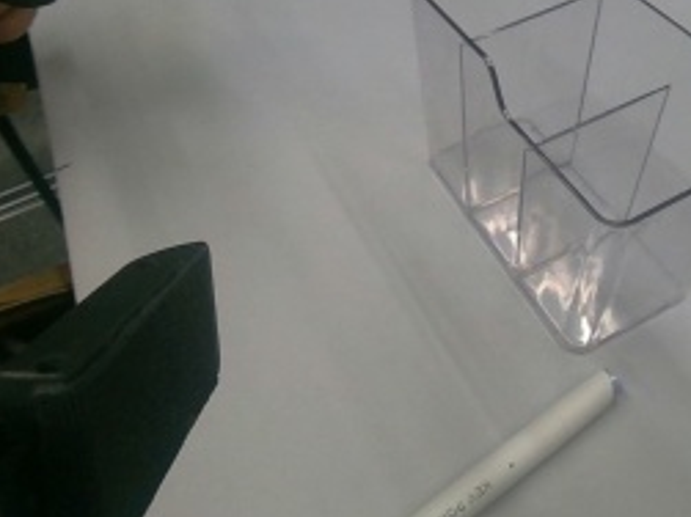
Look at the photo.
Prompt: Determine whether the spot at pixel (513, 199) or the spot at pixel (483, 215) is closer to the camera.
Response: the spot at pixel (513, 199)

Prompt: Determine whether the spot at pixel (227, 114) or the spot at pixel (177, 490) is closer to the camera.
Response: the spot at pixel (177, 490)

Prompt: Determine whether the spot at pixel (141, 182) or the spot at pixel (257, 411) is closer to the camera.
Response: the spot at pixel (257, 411)

